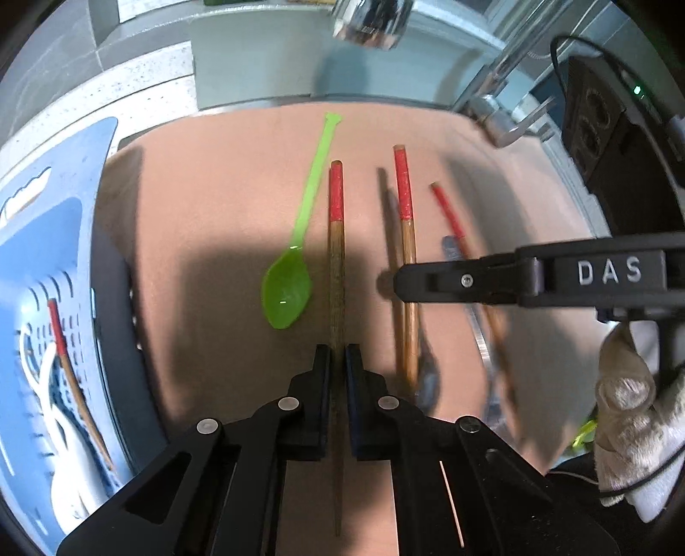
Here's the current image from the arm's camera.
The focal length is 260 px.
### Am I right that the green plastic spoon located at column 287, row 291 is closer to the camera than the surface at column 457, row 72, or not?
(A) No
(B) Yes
B

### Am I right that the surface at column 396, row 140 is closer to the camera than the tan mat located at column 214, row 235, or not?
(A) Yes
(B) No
B

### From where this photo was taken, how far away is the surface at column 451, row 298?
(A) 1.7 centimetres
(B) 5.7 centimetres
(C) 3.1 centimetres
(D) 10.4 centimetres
D

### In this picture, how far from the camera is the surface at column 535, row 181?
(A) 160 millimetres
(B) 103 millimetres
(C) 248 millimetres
C

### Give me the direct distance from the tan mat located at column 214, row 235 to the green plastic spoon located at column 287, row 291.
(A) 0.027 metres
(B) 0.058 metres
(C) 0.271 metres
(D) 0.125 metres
B

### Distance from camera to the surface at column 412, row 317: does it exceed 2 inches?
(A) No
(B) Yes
B

